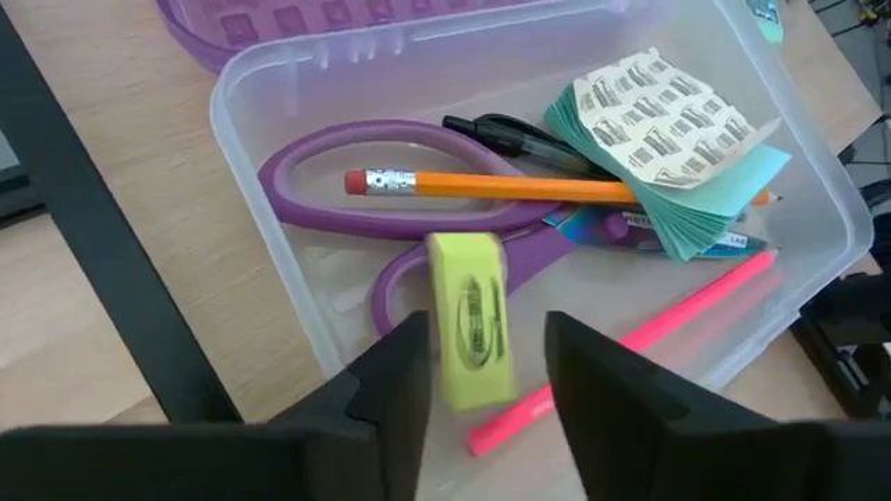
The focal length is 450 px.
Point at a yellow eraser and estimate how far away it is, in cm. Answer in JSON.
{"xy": [465, 252], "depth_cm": 12.6}
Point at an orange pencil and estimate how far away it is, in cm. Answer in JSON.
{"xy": [379, 183], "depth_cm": 12.4}
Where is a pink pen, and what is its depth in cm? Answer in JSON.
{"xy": [533, 408], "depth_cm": 13.5}
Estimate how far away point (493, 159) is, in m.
0.145
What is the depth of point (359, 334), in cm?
12.3
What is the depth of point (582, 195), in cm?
14.7
